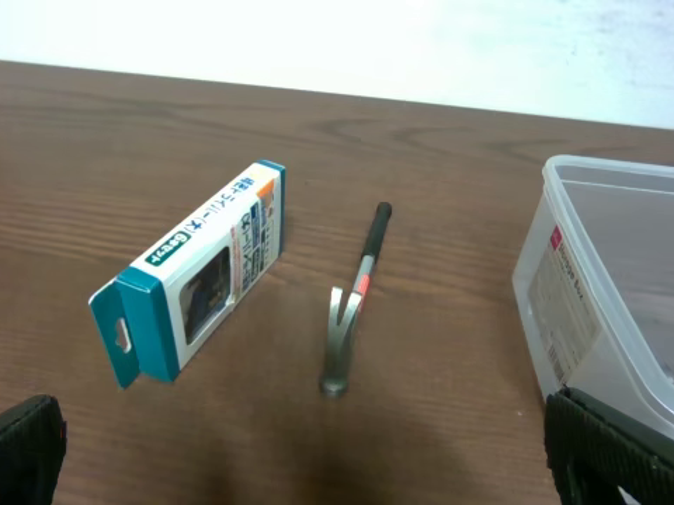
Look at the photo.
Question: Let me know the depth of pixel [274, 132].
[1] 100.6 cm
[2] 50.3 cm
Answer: [2]

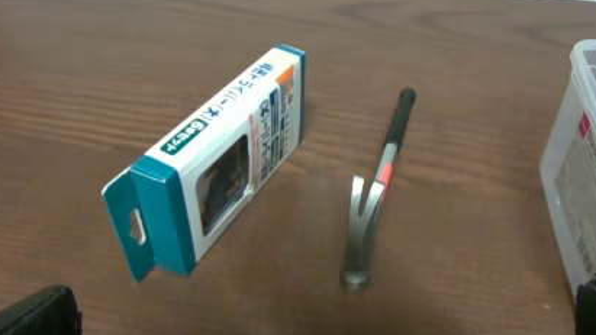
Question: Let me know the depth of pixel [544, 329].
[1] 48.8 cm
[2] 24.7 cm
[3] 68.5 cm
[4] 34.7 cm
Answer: [2]

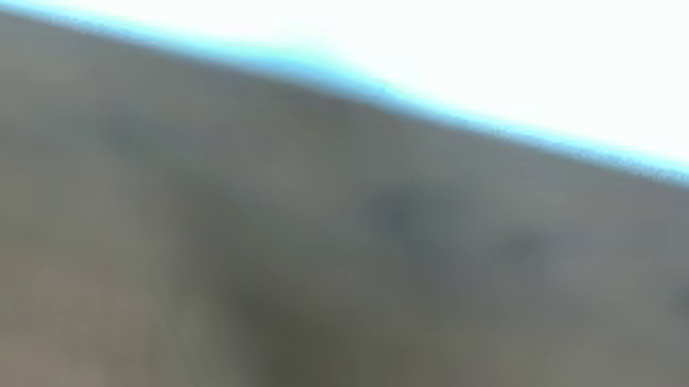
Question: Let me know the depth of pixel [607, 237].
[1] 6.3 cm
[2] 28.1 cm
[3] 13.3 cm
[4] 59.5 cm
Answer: [4]

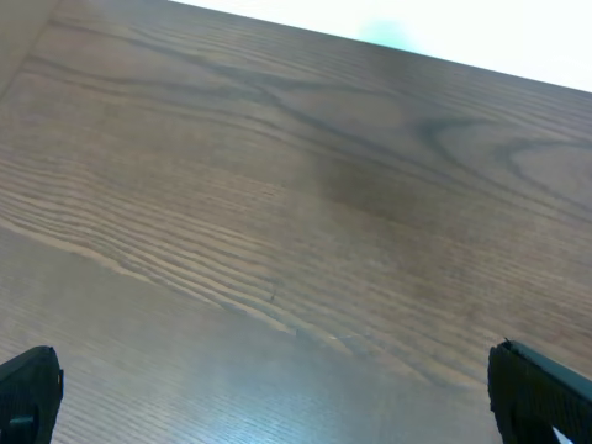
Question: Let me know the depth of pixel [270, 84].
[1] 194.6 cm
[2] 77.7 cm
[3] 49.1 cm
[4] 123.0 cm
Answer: [3]

